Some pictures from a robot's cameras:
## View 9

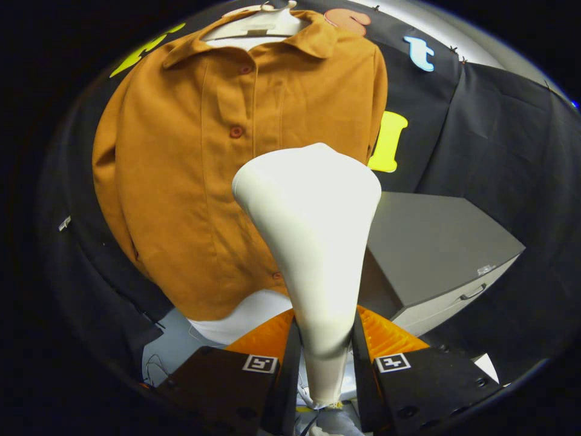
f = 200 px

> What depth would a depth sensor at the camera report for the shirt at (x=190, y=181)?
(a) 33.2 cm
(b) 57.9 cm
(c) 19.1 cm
c
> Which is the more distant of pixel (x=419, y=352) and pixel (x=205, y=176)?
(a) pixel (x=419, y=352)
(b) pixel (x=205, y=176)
b
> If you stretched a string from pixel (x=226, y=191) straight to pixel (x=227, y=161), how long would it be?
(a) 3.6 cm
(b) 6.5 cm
a
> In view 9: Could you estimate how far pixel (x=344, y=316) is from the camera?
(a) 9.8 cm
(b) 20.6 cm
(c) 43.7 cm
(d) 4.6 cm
a
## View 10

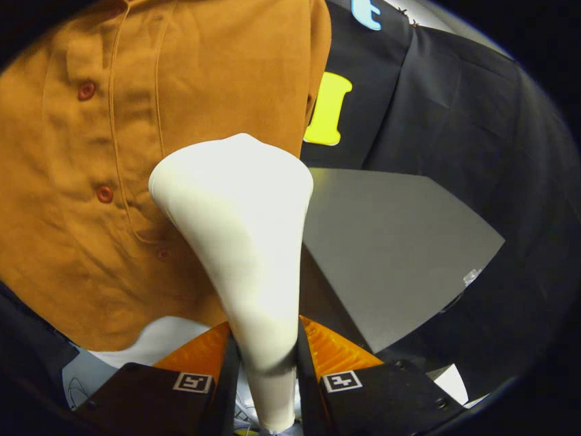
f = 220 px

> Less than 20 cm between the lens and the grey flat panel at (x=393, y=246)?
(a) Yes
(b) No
b
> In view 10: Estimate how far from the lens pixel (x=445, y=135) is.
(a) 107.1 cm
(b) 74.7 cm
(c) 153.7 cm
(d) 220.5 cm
b
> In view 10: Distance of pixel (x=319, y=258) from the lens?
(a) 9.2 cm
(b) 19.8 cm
b
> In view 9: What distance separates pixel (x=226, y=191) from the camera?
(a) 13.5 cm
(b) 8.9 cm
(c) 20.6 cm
c
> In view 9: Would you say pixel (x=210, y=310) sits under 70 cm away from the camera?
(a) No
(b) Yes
b
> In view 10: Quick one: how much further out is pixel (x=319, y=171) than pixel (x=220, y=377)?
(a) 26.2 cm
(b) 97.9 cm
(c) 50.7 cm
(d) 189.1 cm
a
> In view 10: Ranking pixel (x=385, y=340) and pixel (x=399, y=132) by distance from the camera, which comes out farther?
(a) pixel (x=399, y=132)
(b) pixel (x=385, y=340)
a
